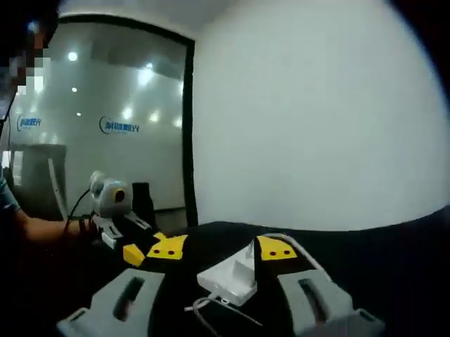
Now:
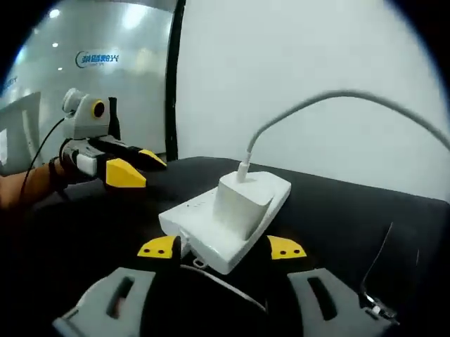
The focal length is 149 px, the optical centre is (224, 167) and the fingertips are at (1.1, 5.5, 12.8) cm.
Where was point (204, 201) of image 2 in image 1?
[227, 266]
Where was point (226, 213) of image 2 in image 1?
[240, 274]
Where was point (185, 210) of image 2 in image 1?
[214, 272]
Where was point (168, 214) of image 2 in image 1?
[204, 274]
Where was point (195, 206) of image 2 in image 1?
[220, 269]
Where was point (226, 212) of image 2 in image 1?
[240, 274]
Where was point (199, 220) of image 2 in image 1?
[224, 278]
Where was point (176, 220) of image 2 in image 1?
[209, 278]
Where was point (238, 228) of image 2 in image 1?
[248, 282]
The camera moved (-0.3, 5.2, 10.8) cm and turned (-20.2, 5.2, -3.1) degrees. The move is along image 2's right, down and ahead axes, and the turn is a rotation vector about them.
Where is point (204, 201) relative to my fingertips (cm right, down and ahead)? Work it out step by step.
Match in image 1: (227, 266)
Lens distortion: too large to triangulate
Depth by eye ≈ 18.6 cm
Right of the camera ≈ -2.5 cm
Down from the camera ≈ 4.4 cm
From the fingertips = (right, down, depth) - fingertips = (-2.5, 4.4, 18.6) - (1.1, 5.5, 12.8) = (-3.6, -1.1, 5.8) cm
Between the fingers? no
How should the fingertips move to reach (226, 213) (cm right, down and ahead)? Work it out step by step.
Match in image 1: (240, 274)
Lens distortion: too large to triangulate
Depth by eye ≈ 13.3 cm
Right of the camera = (x - centre x) · depth / focal length = (226 - 224) · 13.3 / 149 = 0.2 cm
Down from the camera = (y - centre y) · depth / focal length = (213 - 167) · 13.3 / 149 = 4.1 cm
From the fingertips = (right, down, depth) - fingertips = (0.2, 4.1, 13.3) - (1.1, 5.5, 12.8) = (-0.9, -1.4, 0.5) cm
Between the fingers? maybe
